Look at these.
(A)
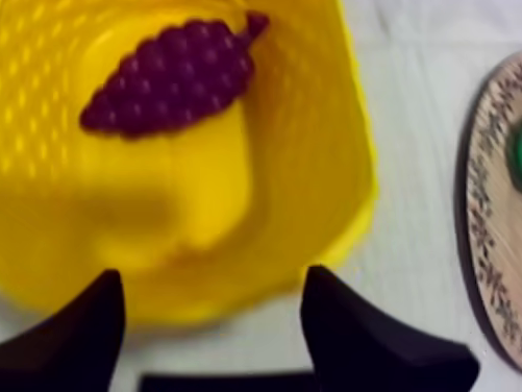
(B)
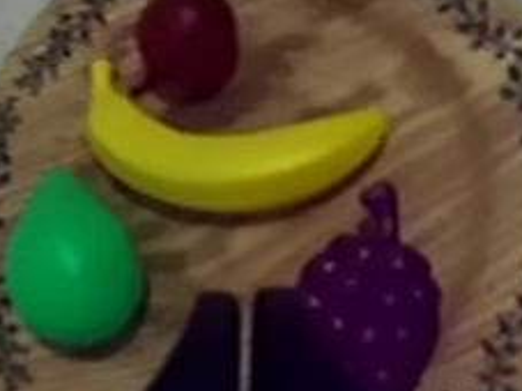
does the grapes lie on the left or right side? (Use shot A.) Left
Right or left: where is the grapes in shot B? Right
